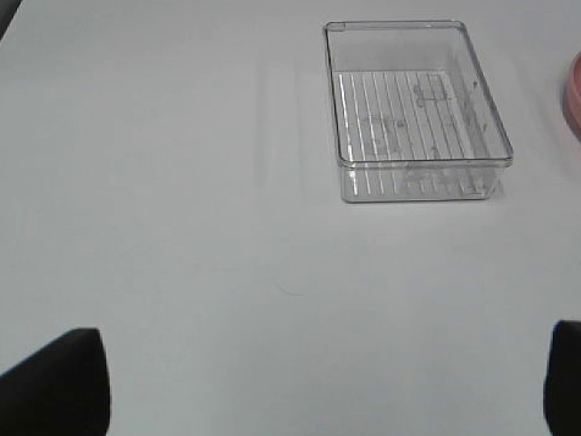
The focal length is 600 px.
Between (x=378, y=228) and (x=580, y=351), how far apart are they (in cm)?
35.9

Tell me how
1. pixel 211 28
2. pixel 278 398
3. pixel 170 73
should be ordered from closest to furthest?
pixel 278 398 < pixel 170 73 < pixel 211 28

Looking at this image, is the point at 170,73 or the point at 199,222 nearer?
the point at 199,222

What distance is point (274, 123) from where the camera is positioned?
542 millimetres

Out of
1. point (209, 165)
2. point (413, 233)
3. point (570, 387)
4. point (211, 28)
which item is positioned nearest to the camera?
point (570, 387)

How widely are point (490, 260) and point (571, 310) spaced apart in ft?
0.212

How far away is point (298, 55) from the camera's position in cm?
60.9

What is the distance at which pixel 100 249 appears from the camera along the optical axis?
0.450 m

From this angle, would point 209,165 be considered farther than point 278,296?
Yes

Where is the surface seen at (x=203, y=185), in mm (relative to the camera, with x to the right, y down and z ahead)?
(-71, -27, 493)

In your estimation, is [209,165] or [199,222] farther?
[209,165]

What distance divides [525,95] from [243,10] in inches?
12.29

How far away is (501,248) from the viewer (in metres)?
0.450

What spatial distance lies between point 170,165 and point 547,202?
311mm

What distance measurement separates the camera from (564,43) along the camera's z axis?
2.048 feet

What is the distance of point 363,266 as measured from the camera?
43.9 centimetres

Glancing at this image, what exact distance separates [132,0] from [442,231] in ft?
1.434

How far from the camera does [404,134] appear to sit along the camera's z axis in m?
0.533

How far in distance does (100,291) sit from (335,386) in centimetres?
17.4

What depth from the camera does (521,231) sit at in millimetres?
460

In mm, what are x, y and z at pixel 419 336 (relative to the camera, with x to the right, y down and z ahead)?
(86, 79, 401)

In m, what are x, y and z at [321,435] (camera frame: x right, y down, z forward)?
(0.019, 0.128, 0.359)

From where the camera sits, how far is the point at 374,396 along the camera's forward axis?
1.227 feet
